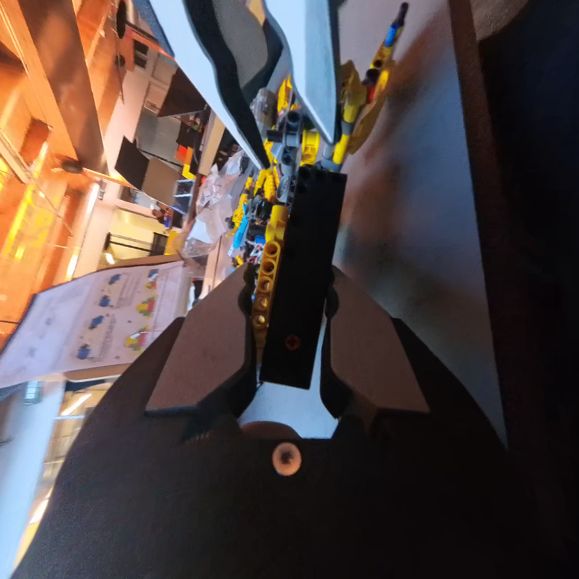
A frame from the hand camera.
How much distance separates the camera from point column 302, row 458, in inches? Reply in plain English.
Relative to the camera, point column 302, row 458 sits at a depth of 2.0 inches.
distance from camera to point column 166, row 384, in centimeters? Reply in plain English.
The estimated depth of point column 166, row 384 from the camera is 6.8 centimeters.
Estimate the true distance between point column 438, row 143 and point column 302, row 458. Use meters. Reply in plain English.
Point column 438, row 143 and point column 302, row 458 sit about 0.163 meters from each other.
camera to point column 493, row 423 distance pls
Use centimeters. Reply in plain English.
Point column 493, row 423 sits 8.9 centimeters from the camera.
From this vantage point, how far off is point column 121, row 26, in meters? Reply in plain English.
The z-distance from the camera to point column 121, row 26 is 3.248 meters.
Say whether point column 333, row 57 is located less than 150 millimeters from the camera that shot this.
yes
